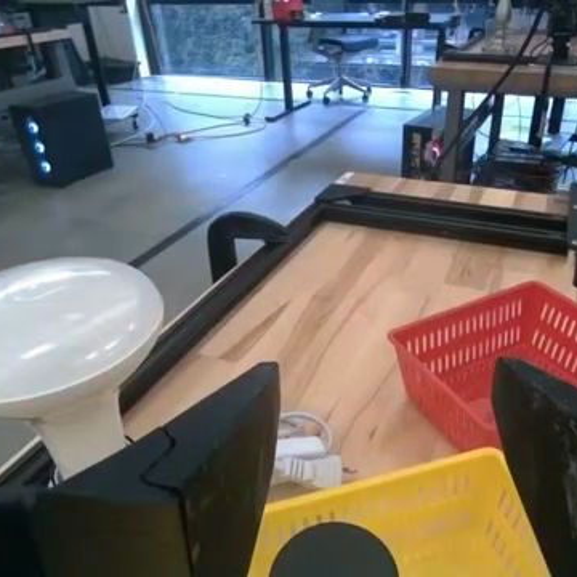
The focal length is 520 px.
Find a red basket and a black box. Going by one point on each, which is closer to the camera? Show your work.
Red basket: at (524, 322), depth ≈ 44.1 cm
Black box: at (58, 122), depth ≈ 316.7 cm
Comparison: 44.1 < 316.7
Closer: red basket
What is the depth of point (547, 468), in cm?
8.3
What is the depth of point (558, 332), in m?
0.419
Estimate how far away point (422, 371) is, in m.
0.349
